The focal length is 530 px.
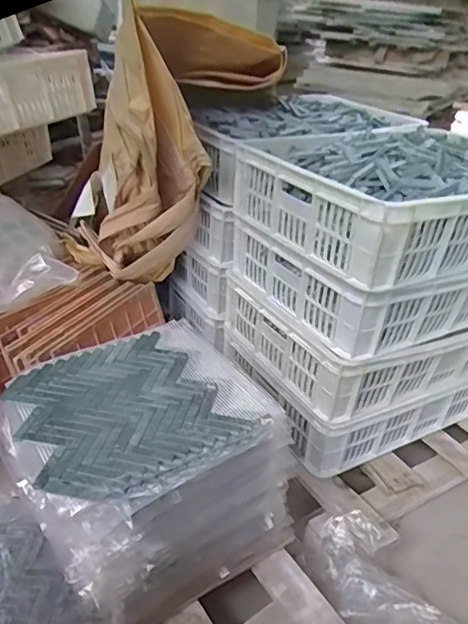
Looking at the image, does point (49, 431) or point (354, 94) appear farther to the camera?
point (354, 94)

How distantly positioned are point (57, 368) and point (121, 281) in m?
0.364

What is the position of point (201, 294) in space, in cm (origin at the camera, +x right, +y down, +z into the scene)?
(-7.5, -4.1, 124.0)

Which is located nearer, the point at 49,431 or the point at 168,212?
the point at 49,431

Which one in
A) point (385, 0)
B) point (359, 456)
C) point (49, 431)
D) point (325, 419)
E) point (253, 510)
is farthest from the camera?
point (385, 0)

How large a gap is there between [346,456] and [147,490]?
21.32 inches

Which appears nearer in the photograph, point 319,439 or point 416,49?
point 319,439

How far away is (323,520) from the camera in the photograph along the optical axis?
996 mm

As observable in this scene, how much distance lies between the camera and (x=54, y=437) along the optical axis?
0.689 m

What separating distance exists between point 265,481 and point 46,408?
0.343m

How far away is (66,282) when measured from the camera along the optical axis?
102.4 cm

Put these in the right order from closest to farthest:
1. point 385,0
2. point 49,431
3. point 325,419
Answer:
point 49,431 → point 325,419 → point 385,0

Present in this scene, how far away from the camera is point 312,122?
109.8 centimetres

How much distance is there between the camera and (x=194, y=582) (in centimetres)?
84.5

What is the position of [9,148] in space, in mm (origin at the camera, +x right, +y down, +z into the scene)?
(-446, -324, 1046)

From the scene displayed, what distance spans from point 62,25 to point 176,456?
1033 millimetres

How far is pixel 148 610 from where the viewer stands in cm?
79.0

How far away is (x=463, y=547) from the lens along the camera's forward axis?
107.1 cm

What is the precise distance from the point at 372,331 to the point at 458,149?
363 millimetres

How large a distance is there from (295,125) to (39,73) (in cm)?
48.7

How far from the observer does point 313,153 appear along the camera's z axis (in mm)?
905

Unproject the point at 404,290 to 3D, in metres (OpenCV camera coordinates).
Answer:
(0.269, -0.034, 0.840)

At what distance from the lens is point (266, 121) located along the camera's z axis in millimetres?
1060
